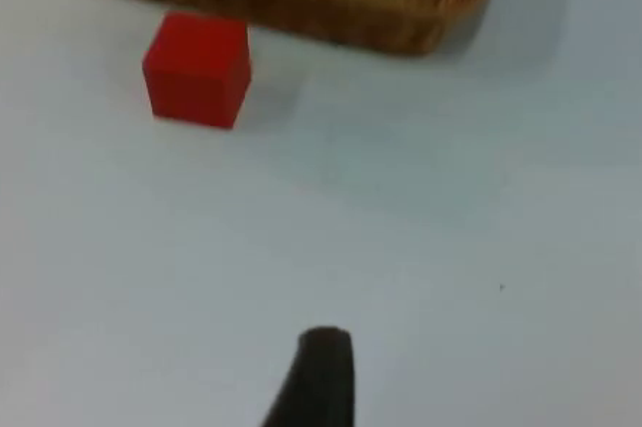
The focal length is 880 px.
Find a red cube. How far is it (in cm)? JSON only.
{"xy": [196, 68], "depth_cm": 49.5}
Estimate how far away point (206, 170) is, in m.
0.512
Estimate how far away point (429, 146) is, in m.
0.524
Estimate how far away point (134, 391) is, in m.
0.428
